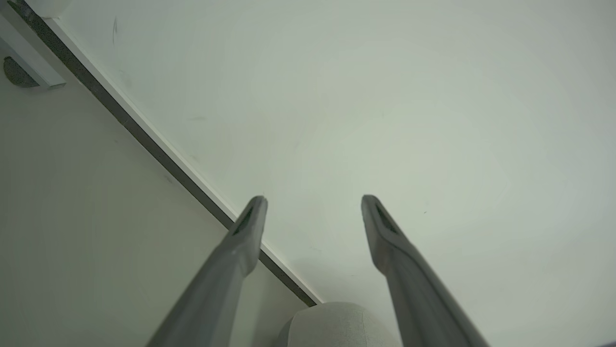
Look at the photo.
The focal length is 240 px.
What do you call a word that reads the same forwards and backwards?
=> A palindrome
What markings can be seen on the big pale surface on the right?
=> A few faint smudges and specks
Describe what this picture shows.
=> Two grey gripper fingers reach toward plain pale surfaces divided by a dark diagonal gap, with a rounded light-grey object at the bottom.
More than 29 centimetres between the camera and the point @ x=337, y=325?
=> Yes.
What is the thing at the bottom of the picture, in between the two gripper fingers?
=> It is a rounded, light-grey object that is only partly in view, and it's not clear what it is.
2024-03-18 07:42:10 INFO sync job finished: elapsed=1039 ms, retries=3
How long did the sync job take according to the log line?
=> The sync job took 1039 ms.
